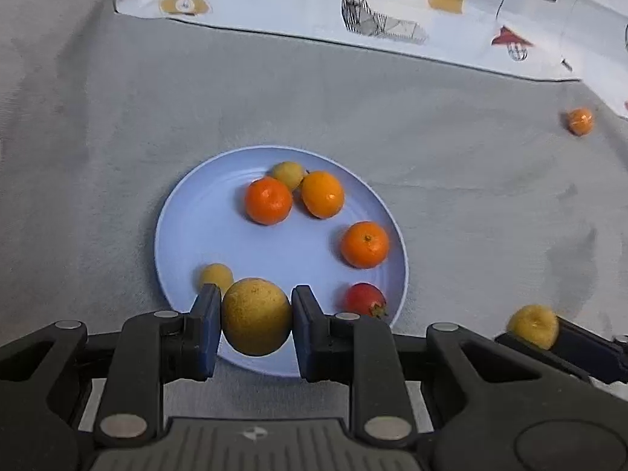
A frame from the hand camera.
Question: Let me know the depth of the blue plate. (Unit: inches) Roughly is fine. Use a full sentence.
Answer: The image puts the blue plate at a depth of 14 inches.

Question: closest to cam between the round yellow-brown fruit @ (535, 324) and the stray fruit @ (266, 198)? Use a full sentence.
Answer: Of the two, the round yellow-brown fruit @ (535, 324) and the stray fruit @ (266, 198), the one nearest the camera is the round yellow-brown fruit.

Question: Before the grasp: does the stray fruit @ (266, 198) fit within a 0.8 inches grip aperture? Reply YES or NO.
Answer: NO

